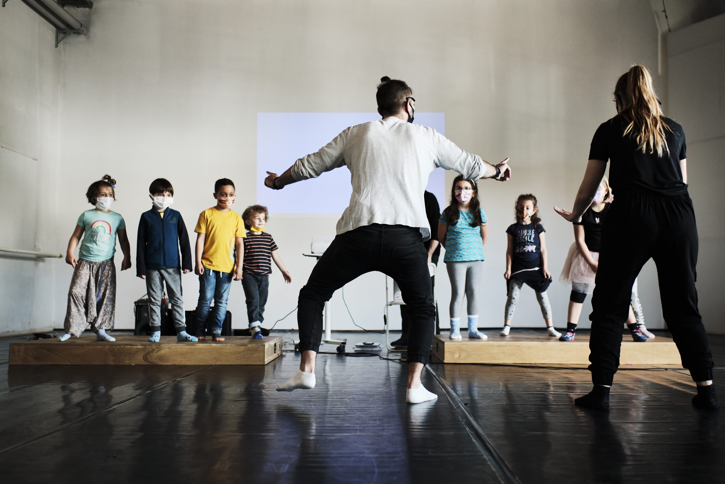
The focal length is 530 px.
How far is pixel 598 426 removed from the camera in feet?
5.39

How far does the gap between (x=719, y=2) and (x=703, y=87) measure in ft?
4.61

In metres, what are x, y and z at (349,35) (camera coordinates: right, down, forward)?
(-0.17, -2.61, 6.64)

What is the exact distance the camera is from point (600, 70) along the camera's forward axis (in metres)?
6.65

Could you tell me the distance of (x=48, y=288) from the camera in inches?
248

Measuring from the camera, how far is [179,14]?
6664mm

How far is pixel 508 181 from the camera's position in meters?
6.82

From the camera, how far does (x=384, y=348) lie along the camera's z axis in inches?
171

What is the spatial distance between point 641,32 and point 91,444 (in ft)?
24.4

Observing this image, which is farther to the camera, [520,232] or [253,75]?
[253,75]

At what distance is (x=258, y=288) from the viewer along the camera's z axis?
168 inches

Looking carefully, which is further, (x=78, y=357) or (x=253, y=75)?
(x=253, y=75)

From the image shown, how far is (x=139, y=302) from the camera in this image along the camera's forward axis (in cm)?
489

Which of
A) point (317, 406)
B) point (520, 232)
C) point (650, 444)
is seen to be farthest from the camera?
point (520, 232)

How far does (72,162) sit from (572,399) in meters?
6.53

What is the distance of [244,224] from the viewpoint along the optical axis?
4.34m

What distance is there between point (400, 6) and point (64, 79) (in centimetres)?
435

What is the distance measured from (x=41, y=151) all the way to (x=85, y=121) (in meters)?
0.65

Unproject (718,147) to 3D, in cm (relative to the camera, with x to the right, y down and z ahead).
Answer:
(405, -107, 597)

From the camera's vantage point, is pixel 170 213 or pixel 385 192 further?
pixel 170 213

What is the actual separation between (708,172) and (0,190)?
7.84 meters

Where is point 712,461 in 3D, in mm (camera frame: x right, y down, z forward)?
(858, 538, 1291)

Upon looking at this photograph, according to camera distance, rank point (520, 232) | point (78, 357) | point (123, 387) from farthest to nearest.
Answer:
point (520, 232) > point (78, 357) > point (123, 387)
